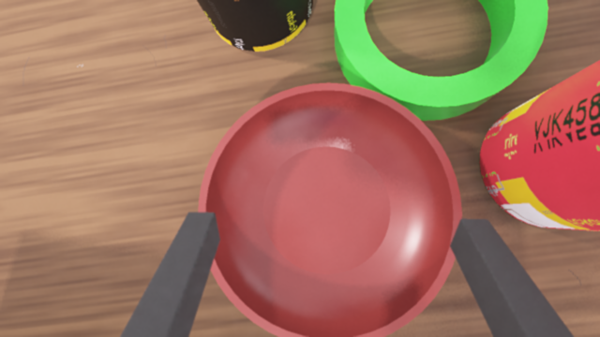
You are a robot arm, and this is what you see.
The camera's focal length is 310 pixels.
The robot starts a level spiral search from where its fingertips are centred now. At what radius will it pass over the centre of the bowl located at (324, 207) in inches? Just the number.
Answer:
0.4
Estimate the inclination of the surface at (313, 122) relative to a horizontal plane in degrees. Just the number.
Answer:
34
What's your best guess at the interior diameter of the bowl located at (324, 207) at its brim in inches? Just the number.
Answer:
4.6
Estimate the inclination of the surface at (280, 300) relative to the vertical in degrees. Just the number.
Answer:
47
